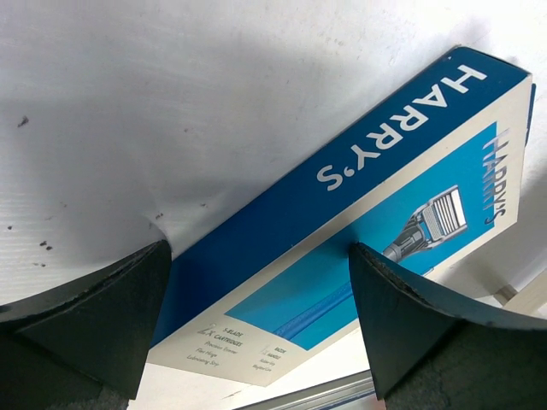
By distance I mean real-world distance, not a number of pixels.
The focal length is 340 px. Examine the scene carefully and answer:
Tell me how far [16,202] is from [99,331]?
57 millimetres

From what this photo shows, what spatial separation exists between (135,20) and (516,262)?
421 mm

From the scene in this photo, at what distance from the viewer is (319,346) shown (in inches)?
7.92

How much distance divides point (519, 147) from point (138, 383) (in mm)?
175

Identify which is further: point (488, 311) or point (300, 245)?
point (300, 245)

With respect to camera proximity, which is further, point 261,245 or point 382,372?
point 261,245

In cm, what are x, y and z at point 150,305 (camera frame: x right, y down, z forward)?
(-4.5, 3.6, 12.4)

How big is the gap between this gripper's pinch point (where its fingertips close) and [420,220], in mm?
73

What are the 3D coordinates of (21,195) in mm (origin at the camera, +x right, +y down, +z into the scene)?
(-83, -5, 110)

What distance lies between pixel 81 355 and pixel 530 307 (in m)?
0.286

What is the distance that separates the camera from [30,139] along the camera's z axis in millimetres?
100

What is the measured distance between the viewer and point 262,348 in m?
0.178

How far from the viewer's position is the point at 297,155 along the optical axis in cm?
14.6

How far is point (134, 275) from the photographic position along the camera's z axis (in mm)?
110

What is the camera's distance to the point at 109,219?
0.130 metres

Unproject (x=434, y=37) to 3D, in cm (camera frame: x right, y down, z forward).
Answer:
(6.5, -6.9, 13.3)

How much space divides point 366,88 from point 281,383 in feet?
0.961

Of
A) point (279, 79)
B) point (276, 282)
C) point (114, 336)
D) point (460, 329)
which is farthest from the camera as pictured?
point (276, 282)

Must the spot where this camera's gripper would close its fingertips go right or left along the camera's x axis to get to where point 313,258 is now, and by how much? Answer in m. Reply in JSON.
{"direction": "right", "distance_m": 0.022}

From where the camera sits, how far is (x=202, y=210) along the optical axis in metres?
0.145

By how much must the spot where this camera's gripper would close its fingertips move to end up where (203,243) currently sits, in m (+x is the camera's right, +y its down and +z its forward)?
(-0.025, -0.002, 0.002)

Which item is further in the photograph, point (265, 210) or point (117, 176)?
point (265, 210)

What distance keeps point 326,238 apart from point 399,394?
0.195 ft

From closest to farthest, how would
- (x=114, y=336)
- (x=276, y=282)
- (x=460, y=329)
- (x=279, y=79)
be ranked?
(x=460, y=329)
(x=114, y=336)
(x=279, y=79)
(x=276, y=282)

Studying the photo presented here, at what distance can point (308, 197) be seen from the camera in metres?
0.137

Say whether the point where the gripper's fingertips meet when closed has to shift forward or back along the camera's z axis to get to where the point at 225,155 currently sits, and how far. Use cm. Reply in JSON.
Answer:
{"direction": "back", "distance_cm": 1.8}

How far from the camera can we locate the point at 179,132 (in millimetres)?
118
